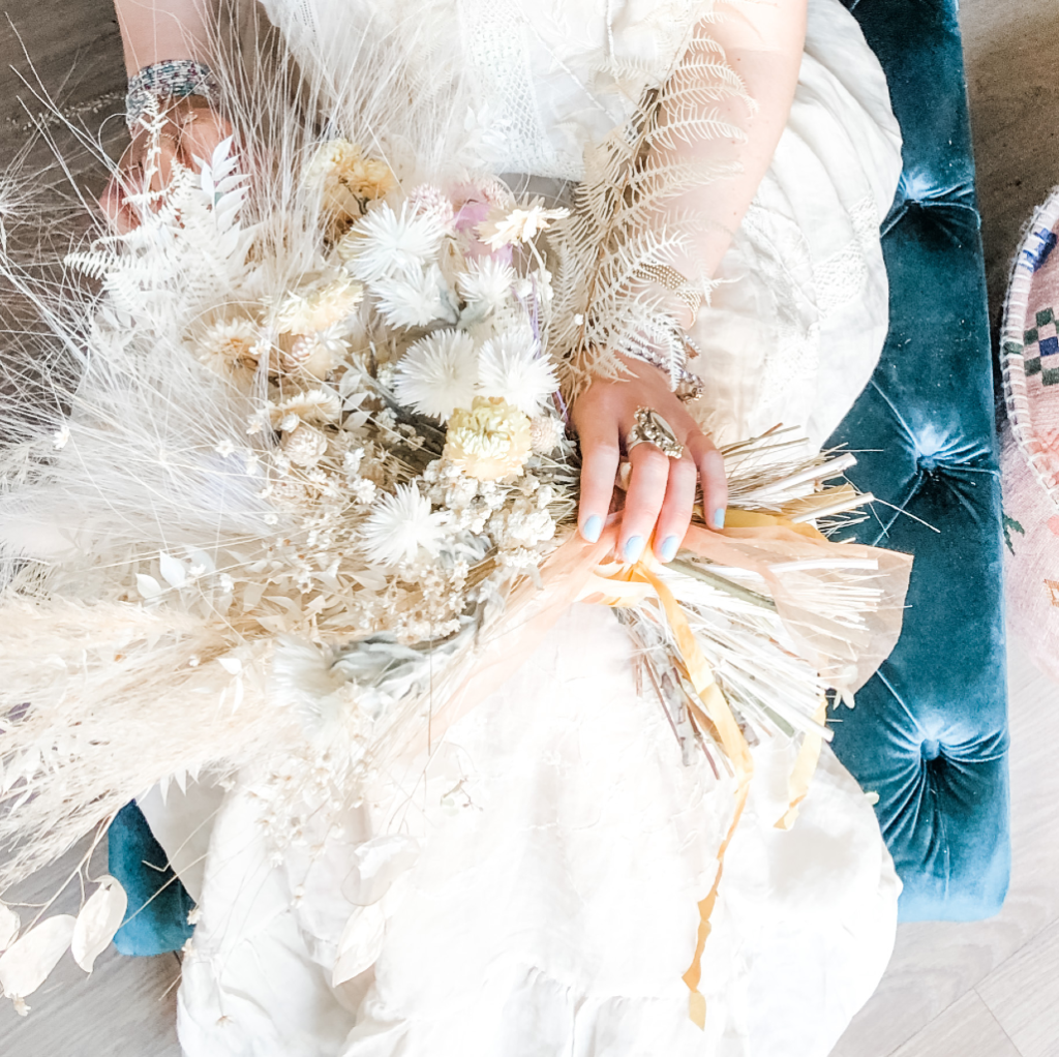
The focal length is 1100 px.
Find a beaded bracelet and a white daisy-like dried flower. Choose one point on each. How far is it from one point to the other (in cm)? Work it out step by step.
Beaded bracelet: at (169, 85), depth ≈ 92.8 cm
White daisy-like dried flower: at (390, 243), depth ≈ 65.3 cm
Difference across the image ≈ 30.1 cm
Depth difference = 92.8 - 65.3 = 27.5 cm
Straight-line distance = √(difference across the image² + depth difference²) = √(30.1² + 27.5²) = 40.8 cm
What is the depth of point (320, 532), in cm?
67.8
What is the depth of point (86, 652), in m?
0.65
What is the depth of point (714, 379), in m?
0.95
